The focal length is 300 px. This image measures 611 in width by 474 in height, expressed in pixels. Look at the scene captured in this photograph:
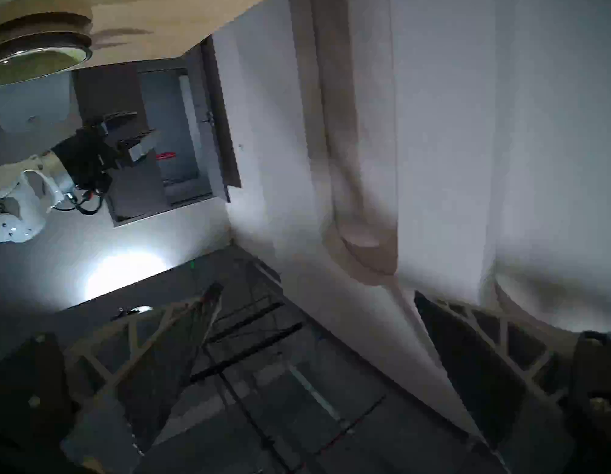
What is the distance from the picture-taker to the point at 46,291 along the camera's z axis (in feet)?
11.169

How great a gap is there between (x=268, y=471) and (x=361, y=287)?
125.88 inches

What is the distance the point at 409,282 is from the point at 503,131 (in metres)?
0.984

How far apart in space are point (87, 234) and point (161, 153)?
243.0 cm

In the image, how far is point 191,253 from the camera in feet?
14.869

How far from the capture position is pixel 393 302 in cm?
193.0

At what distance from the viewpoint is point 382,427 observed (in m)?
3.634

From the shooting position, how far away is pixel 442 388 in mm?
1822

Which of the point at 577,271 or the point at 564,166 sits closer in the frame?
the point at 564,166

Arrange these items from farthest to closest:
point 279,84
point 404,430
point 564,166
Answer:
point 404,430, point 279,84, point 564,166

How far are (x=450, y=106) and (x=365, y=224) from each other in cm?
112.3

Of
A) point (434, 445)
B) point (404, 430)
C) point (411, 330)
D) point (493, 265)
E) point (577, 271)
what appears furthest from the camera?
point (404, 430)

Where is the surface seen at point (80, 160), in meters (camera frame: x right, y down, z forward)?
(-0.342, -0.111, 0.410)

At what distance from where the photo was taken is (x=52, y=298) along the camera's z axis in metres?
3.483

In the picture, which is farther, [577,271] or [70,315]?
[70,315]

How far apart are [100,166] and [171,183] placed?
585.9cm

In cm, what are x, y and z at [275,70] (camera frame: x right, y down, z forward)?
(-22.8, -120.6, 202.7)

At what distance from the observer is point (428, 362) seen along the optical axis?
6.060 ft

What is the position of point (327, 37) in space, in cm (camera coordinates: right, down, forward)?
(13.0, -129.8, 176.1)

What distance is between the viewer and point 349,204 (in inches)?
87.19

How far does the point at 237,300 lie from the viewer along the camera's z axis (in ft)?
20.156

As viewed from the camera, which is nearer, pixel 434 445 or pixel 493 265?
pixel 493 265

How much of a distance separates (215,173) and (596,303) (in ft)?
13.143
